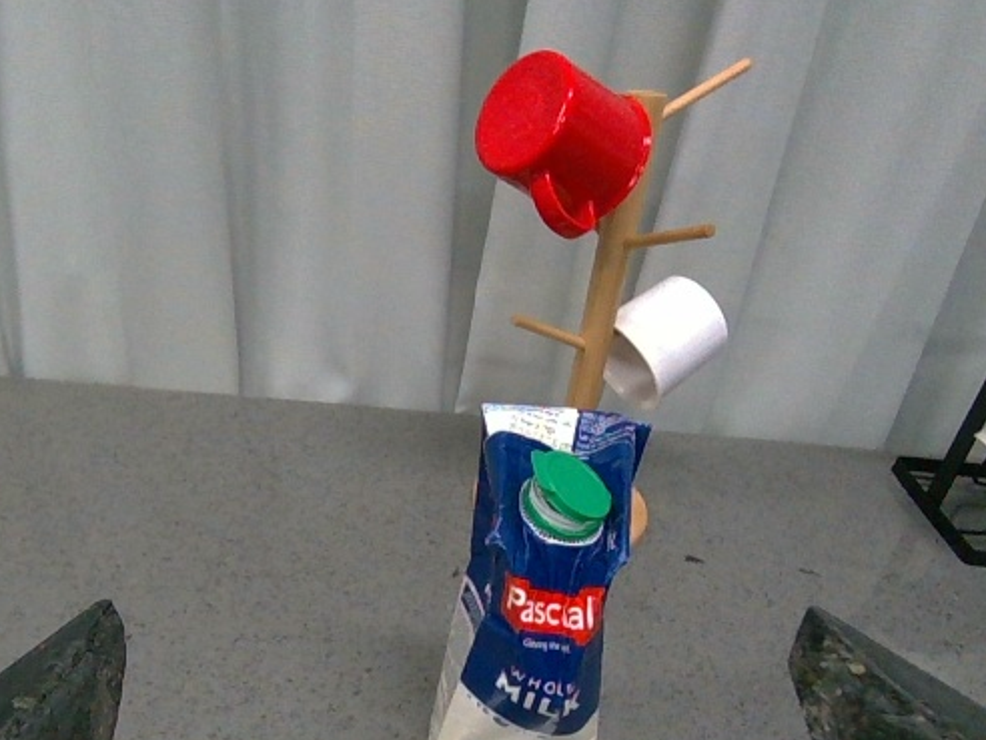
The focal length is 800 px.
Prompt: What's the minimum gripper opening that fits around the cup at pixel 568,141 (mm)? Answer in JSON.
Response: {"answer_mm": 90}

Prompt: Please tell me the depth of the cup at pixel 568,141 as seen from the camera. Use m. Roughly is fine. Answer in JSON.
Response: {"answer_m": 0.40}

